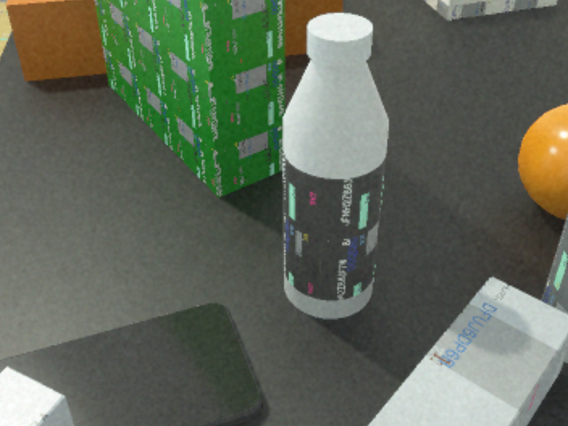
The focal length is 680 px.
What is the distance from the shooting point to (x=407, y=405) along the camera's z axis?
0.310 m

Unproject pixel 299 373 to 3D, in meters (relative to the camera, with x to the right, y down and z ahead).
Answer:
(0.008, 0.084, 0.373)

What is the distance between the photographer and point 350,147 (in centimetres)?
32.4

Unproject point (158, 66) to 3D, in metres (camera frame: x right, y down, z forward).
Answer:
(-0.091, -0.106, 0.485)

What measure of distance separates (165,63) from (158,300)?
6.65 inches

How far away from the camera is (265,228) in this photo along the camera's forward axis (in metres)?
0.460

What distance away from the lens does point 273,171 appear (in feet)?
1.646

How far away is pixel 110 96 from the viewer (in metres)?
0.591

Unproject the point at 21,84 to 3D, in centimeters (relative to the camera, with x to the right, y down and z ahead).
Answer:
(-24.1, -11.7, 60.8)

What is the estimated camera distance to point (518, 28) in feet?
2.258

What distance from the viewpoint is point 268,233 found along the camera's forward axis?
0.456m

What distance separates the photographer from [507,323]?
0.345 meters

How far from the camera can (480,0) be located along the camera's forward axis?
27.51 inches
